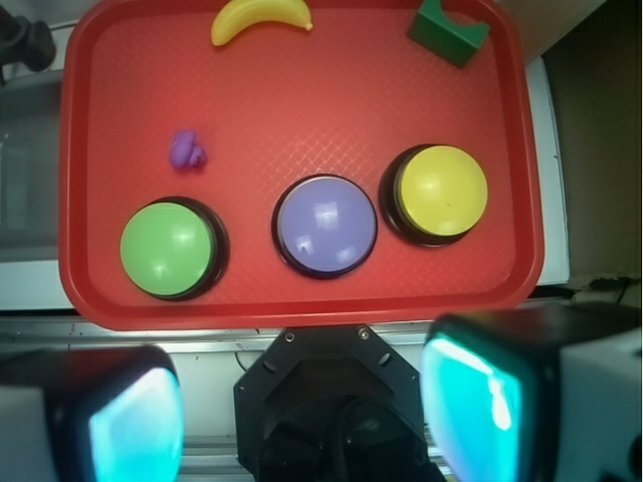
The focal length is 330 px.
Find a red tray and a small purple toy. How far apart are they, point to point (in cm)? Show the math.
Red tray: pixel (301, 310), depth ~ 26.9 cm
Small purple toy: pixel (187, 151), depth ~ 25.5 cm
Offset in the image plane ~ 15.4 cm
Depth offset = 26.9 - 25.5 = 1.4 cm
Total distance = sqrt(offset in the image plane**2 + depth offset**2) = sqrt(15.4**2 + 1.4**2) = 15.5 cm
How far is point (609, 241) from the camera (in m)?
0.250
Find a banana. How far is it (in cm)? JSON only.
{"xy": [261, 19], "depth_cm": 27.6}
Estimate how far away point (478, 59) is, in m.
0.290
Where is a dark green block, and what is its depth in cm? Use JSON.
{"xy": [447, 31], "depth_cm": 26.6}
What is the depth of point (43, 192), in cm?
28.4
